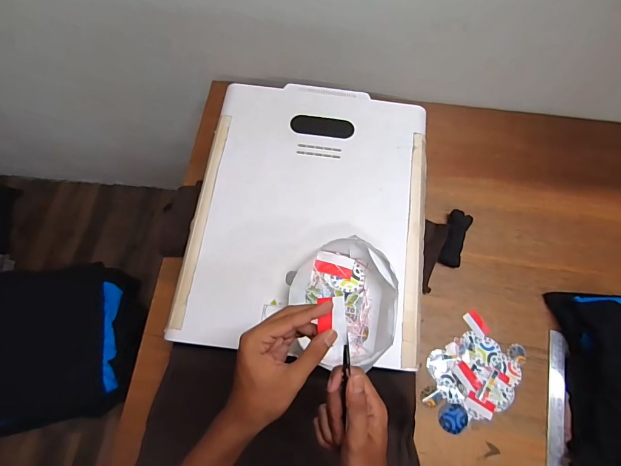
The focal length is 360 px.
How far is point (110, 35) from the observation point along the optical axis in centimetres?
145.0

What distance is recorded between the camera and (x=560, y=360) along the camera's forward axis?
0.72 metres

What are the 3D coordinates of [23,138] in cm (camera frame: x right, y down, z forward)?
(-124.5, -41.0, 161.4)

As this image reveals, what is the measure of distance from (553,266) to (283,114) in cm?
67.4

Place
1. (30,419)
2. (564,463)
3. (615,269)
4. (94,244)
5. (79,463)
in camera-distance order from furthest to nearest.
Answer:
1. (94,244)
2. (79,463)
3. (30,419)
4. (615,269)
5. (564,463)

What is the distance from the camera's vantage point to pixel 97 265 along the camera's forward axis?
3.306ft

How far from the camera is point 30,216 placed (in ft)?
5.55

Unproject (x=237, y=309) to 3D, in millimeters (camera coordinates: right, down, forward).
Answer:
(-117, 124, 588)

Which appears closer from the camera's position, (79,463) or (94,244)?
(79,463)

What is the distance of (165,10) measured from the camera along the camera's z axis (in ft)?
4.92

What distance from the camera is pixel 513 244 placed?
0.80 metres

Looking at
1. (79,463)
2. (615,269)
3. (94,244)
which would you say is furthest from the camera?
(94,244)

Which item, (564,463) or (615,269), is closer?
(564,463)

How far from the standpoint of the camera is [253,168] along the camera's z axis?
67.5 cm

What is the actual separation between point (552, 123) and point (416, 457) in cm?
86.0

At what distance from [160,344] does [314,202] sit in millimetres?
425

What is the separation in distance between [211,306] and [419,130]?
19.81 inches

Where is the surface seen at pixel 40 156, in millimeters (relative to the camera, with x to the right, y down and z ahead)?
(-1223, -346, 1684)

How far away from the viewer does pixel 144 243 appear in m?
1.68

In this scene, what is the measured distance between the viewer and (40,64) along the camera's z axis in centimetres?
141.2

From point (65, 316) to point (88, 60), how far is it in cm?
105.9

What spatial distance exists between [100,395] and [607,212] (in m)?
1.37
